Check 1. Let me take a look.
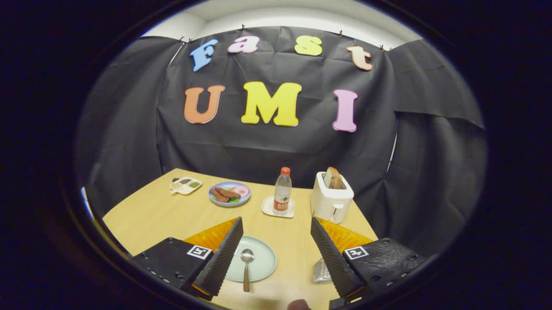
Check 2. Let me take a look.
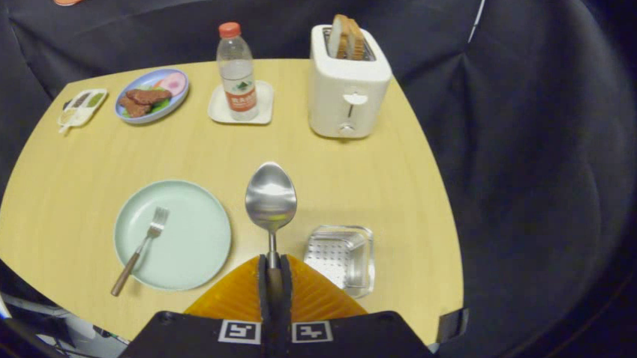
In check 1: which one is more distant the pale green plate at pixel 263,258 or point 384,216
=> point 384,216
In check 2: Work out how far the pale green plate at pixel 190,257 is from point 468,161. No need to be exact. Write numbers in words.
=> eight hundred fifty-eight millimetres
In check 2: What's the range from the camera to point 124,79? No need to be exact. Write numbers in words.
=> four hundred eighty-three millimetres
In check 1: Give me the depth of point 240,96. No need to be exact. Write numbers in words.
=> seven hundred forty-five millimetres
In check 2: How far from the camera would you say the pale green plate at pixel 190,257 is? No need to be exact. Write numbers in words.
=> three hundred six millimetres
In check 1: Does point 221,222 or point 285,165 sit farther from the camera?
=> point 285,165
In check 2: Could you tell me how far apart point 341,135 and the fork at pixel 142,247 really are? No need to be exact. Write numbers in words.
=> four hundred three millimetres
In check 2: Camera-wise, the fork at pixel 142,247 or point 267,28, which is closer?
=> the fork at pixel 142,247
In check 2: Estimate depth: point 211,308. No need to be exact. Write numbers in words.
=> seventy-nine millimetres
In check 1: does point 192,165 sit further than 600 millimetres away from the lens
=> yep
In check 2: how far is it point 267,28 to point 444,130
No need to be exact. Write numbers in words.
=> seven hundred fifty-four millimetres
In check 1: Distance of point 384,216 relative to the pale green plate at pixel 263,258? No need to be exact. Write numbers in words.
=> eight hundred twenty-seven millimetres
